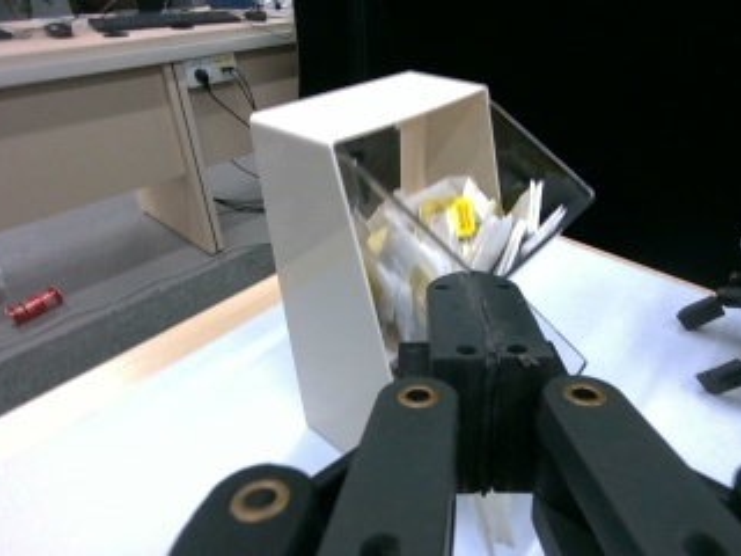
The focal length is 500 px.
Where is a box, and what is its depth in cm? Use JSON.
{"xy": [332, 181], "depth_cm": 24.4}
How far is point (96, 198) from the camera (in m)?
1.44
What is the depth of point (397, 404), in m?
0.07
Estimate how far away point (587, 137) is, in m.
1.11
